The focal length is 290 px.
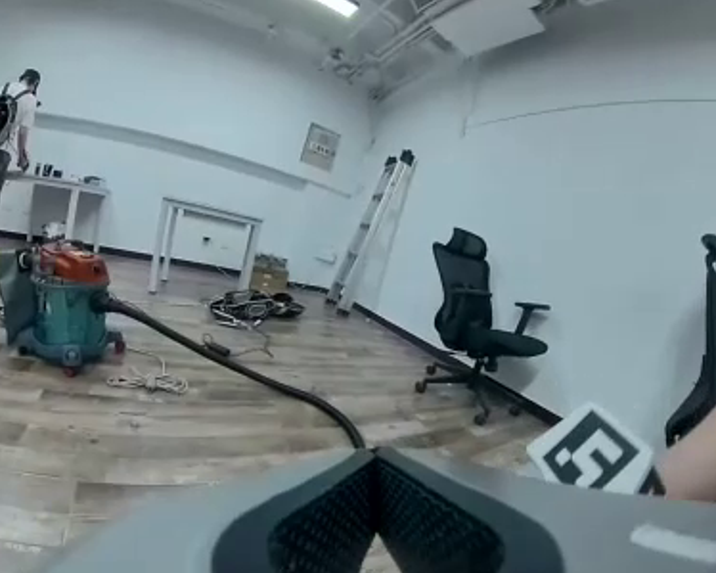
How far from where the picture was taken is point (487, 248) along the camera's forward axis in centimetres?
214.3

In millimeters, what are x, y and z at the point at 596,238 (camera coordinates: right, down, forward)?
(1430, -321, 1449)

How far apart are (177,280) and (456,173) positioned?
2849mm

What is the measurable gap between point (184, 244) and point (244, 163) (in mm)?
1231

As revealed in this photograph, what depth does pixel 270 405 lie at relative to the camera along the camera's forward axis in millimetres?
1071

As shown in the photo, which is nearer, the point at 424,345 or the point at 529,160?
the point at 529,160

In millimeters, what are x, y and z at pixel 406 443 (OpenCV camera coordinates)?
(194, 626, 1043)

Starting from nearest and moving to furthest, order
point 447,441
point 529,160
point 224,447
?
1. point 224,447
2. point 447,441
3. point 529,160

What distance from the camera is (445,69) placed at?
2.934 m

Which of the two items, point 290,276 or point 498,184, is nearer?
point 498,184

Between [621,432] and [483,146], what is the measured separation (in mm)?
2739

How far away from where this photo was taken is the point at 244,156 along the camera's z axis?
10.999 feet

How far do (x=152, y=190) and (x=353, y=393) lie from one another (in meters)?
3.347

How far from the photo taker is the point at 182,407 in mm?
880

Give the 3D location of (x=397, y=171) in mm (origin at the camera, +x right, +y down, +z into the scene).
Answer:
(429, -1285, 3127)

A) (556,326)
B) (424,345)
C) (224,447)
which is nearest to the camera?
(224,447)

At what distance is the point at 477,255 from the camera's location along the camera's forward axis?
2.036 m

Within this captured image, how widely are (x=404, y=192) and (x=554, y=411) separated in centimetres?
259.2

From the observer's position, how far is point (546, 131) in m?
1.825

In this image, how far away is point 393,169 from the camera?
318.4 centimetres

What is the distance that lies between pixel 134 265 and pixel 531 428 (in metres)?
3.795

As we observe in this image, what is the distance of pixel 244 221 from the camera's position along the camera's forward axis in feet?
7.339

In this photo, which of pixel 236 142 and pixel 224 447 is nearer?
pixel 224 447
